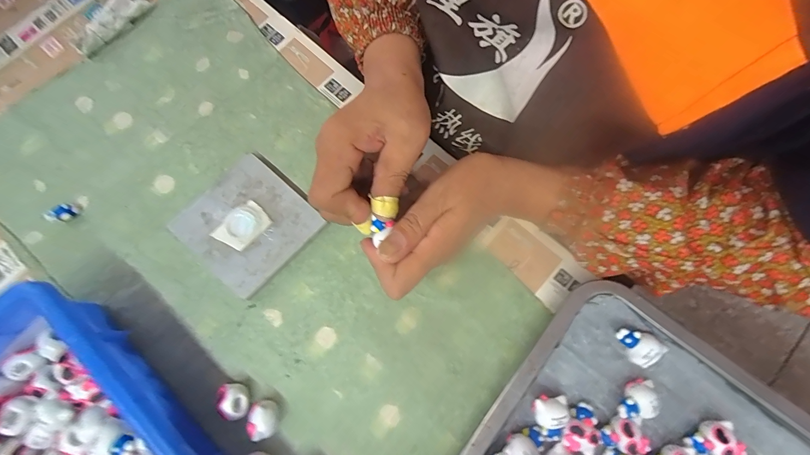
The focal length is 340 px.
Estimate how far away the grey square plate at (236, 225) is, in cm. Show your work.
Opposite edges: (206, 266), (293, 182)
Real size ≈ 10.7 cm
Size in the image = √((293 - 206)² + (266 - 182)²) = 121 px
Depth = focal length × real size / size in the image = 340 × 10.7 / 121 = 30.1 cm
